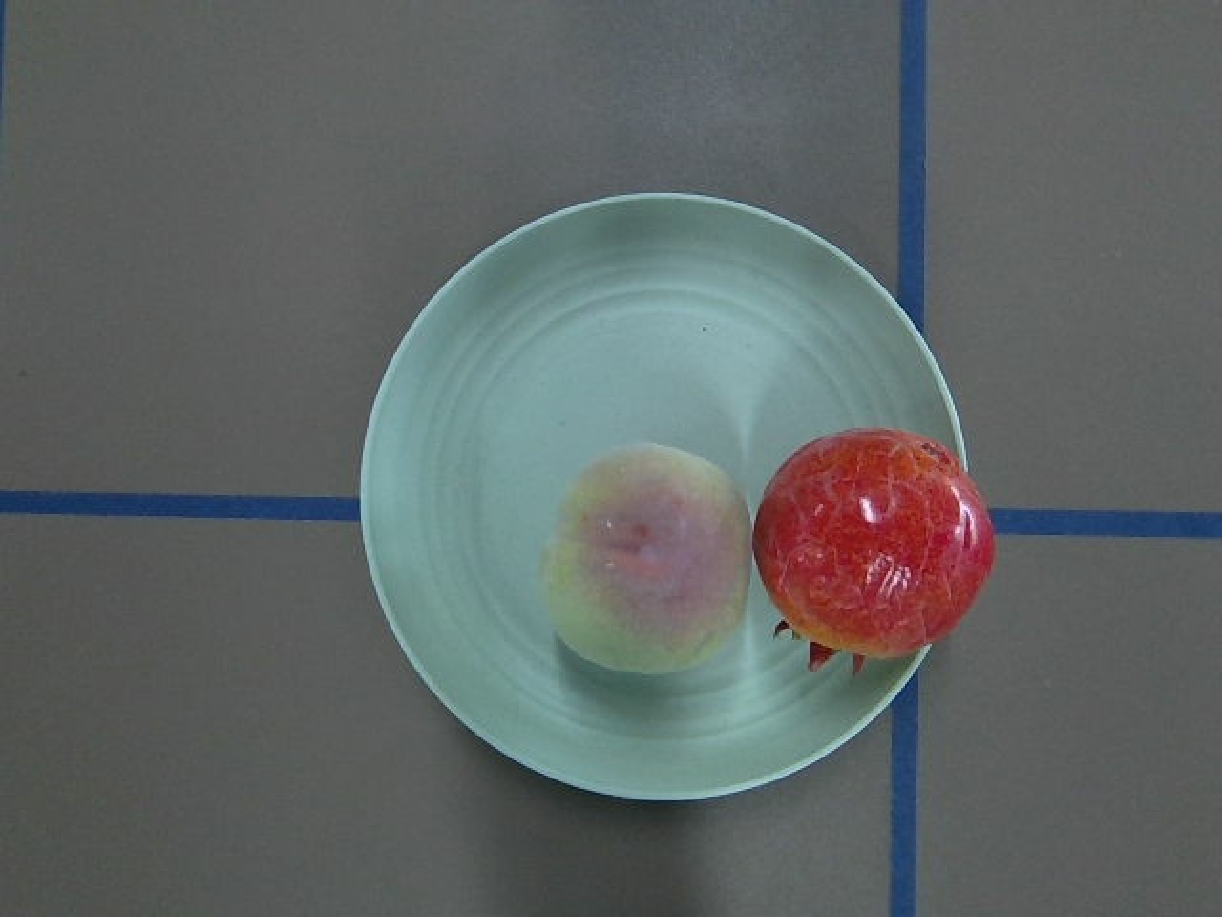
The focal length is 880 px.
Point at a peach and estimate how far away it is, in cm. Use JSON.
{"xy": [646, 562], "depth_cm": 28.9}
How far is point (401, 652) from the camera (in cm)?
37.4
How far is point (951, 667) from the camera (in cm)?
35.3
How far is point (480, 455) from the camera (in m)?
0.361
